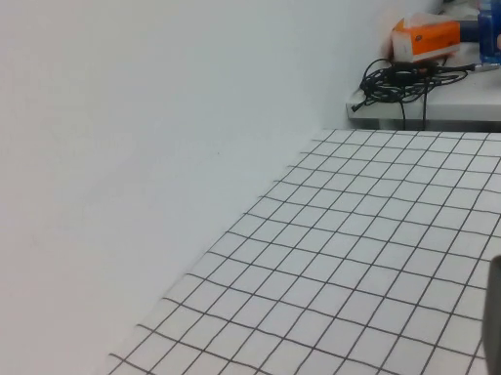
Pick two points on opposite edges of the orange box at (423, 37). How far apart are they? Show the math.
Physical size ≈ 12.9 cm
Opposite edges: (393, 43), (459, 32)
Apparent size = √((459 - 393)² + (43 - 32)²) = 67 px
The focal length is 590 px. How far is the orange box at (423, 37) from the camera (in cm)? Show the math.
Distance = focal length · physical size / apparent size = 590 · 12.9 / 67 = 113.6 cm
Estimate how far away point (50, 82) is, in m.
0.581
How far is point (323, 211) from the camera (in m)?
0.863
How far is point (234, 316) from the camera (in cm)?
69.4
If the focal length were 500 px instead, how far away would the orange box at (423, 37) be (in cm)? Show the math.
Distance = focal length · physical size / apparent size = 500 · 12.9 / 67 = 96.3 cm
